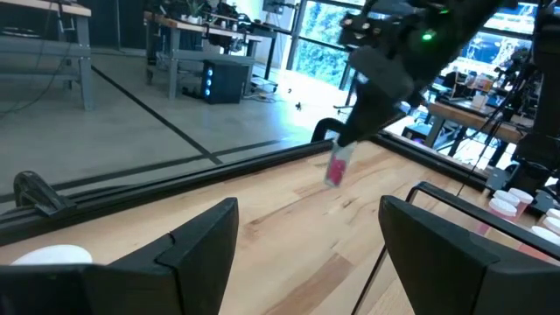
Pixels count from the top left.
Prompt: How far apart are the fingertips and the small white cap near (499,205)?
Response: 0.376 meters

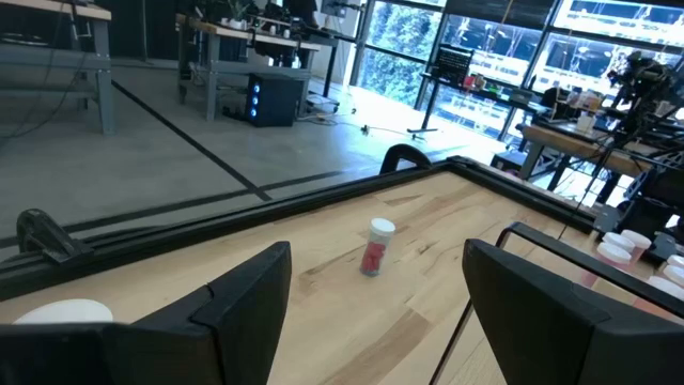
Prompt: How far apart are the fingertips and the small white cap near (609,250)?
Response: 0.377 meters

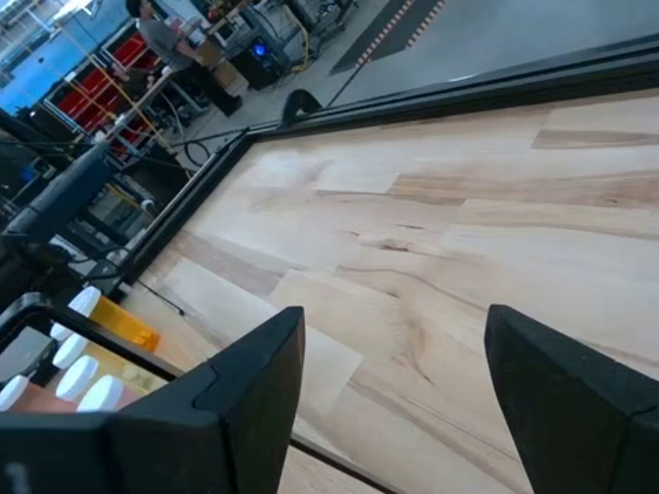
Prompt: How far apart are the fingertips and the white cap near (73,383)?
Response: 0.234 meters

